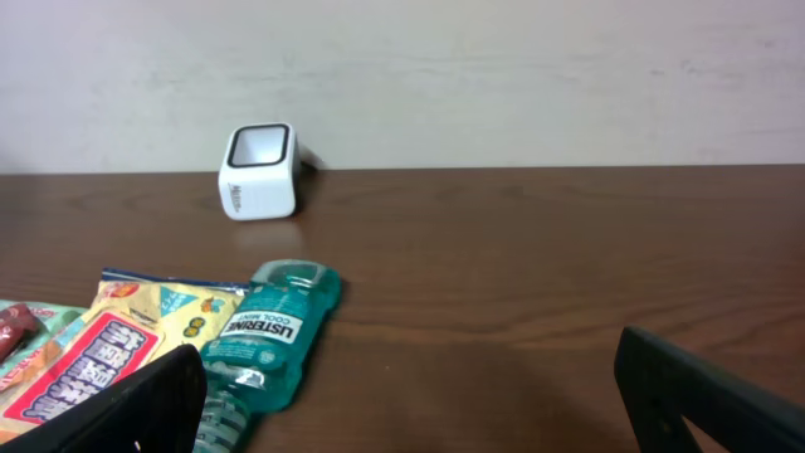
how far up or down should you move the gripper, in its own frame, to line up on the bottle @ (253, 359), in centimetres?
The up/down offset of the bottle @ (253, 359) from the tool axis, in the gripper's frame, is 11.6 centimetres down.
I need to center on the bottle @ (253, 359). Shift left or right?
Left, that's it.
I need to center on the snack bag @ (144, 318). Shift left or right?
Left, that's it.
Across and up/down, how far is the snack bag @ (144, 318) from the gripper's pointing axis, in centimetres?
You'd move 19.0 centimetres to the left and 11.7 centimetres down.
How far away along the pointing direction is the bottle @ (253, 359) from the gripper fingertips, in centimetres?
The bottle @ (253, 359): 13.0 centimetres.
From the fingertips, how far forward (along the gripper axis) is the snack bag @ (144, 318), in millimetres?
171 millimetres more.
